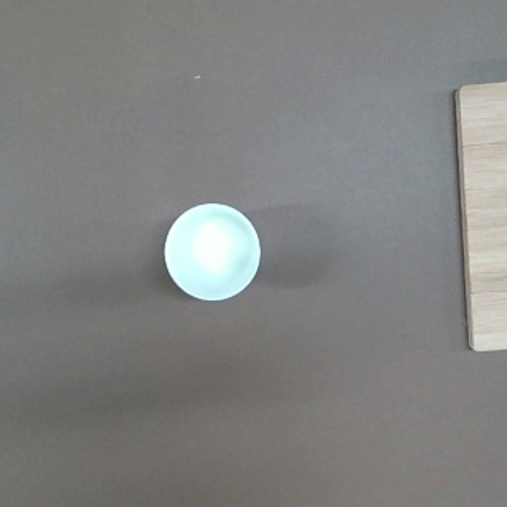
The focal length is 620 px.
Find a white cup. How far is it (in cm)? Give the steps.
Location: (212, 245)
Endpoints: (164, 251), (259, 251)
Size in the image = 259 − 164 = 95 px
Real size ≈ 7.7 cm
Depth = focal length × real size / size in the image = 620 × 7.7 / 95 = 50.3 cm
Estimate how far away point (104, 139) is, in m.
0.555
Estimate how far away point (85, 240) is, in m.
0.568
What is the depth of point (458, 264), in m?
0.568
